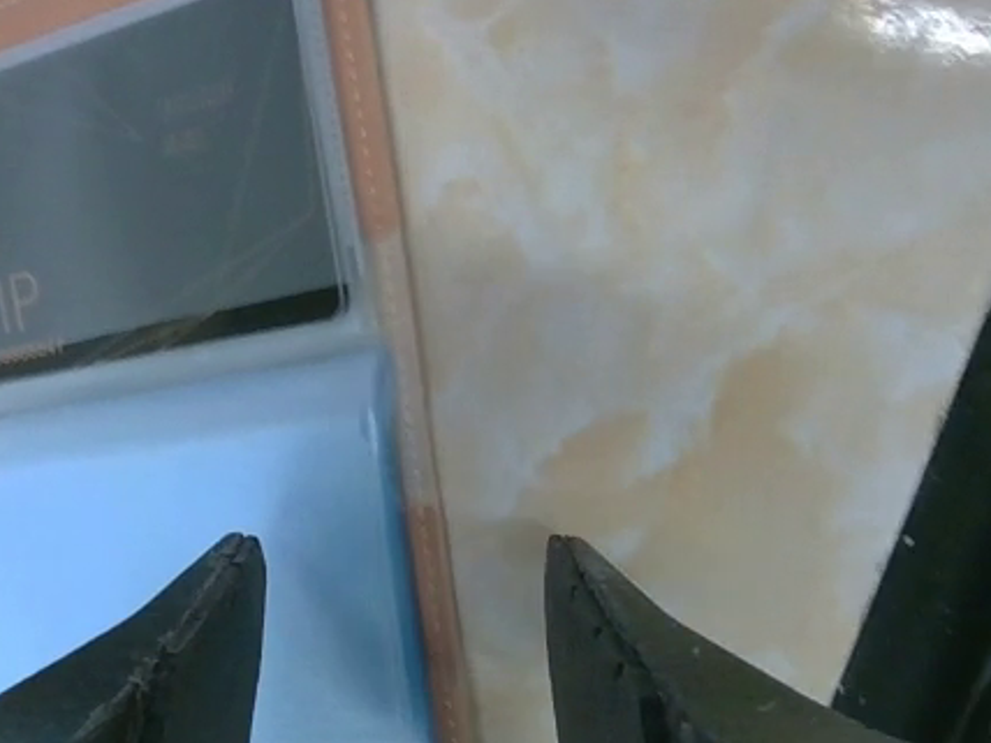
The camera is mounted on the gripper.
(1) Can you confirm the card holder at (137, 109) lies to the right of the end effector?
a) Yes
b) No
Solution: b) No
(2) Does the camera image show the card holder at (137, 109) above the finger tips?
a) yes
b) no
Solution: a) yes
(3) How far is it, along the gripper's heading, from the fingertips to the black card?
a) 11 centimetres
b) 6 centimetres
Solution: b) 6 centimetres
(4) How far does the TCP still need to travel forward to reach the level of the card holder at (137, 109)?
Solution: 7 centimetres
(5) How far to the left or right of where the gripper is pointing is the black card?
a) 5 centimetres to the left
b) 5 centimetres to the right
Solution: a) 5 centimetres to the left
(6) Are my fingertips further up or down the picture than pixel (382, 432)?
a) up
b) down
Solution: b) down
